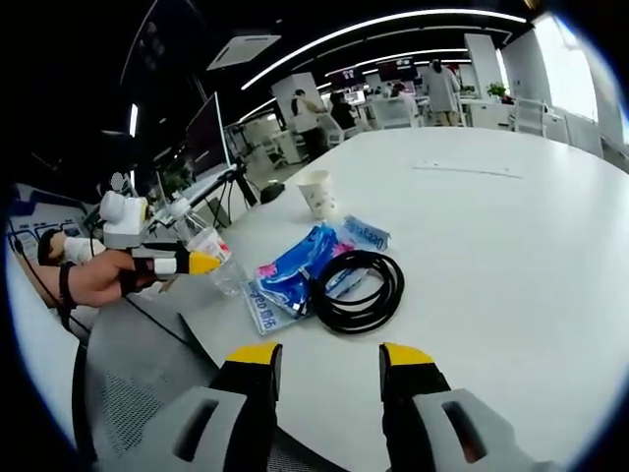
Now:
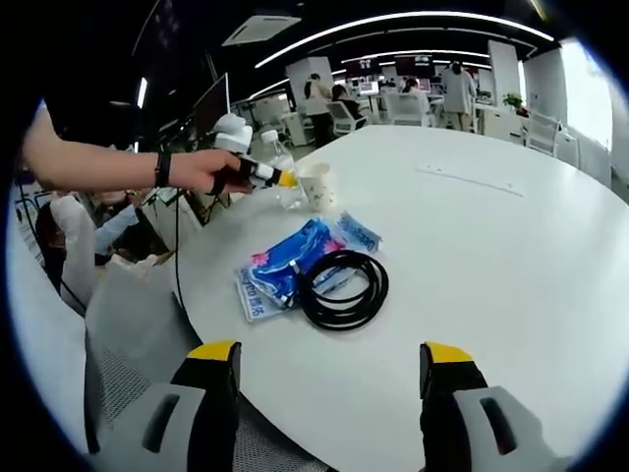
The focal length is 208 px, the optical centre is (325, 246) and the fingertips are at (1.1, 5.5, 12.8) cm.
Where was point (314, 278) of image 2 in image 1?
[325, 283]
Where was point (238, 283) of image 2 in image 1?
[246, 297]
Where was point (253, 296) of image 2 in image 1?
[263, 308]
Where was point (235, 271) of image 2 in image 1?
[242, 285]
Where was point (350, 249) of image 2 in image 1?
[359, 249]
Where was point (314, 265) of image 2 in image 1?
[323, 269]
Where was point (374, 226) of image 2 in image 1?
[380, 224]
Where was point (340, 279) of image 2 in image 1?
[353, 281]
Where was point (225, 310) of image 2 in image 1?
[236, 325]
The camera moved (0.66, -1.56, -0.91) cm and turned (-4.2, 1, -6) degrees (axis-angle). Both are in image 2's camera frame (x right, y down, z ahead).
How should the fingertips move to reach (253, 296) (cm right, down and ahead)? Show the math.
In image 1: (263, 308)
Lens distortion: small
Without the rotation = (263, 308) rotated by (4.2, -1, 6) degrees = (255, 285)
Disparity in y = 285 − 296 = -11 px
Pixels from centre = 285 − 246 = 39 px
Depth = (focal length × move down − pixels from centre × move ahead) ÷ disparity = (208 × (-1.56) − 39 × (-0.91)) ÷ (-11) = (-324.48 − (-35.49)) ÷ (-11) = -288.99 ÷ (-11) = 26.3 cm
Right of the camera ≈ -9.7 cm
Down from the camera ≈ 6.8 cm
Offset = (right, down, depth) − fingertips = (-9.7, 6.8, 26.3) − (1.1, 5.5, 12.8) = (-10.8, 1.3, 13.5) cm
If I closed now, would that point be between the fingertips? no
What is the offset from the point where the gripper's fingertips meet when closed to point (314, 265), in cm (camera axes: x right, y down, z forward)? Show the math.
In image 1: (323, 269)
Lens distortion: small
Without the rotation = (323, 269) rotated by (4.2, -1, 6) degrees = (318, 253)
Disparity in y = 253 − 265 = -12 px
Pixels from centre = 253 − 246 = 7 px
Depth = (focal length × move down − pixels from centre × move ahead) ÷ disparity = (208 × (-1.56) − 7 × (-0.91)) ÷ (-12) = (-324.48 − (-6.37)) ÷ (-12) = -318.11 ÷ (-12) = 26.5 cm
Right of the camera = (x − centre x) × depth ÷ focal length = (314 − 325) × 26.5 ÷ 208 = -1.4 cm
Down from the camera = (y − centre y) × depth ÷ focal length = (265 − 246) × 26.5 ÷ 208 = 2.4 cm
Offset = (right, down, depth) − fingertips = (-1.4, 2.4, 26.5) − (1.1, 5.5, 12.8) = (-2.5, -3.1, 13.7) cm
If I closed now, would that point be between the fingertips? no
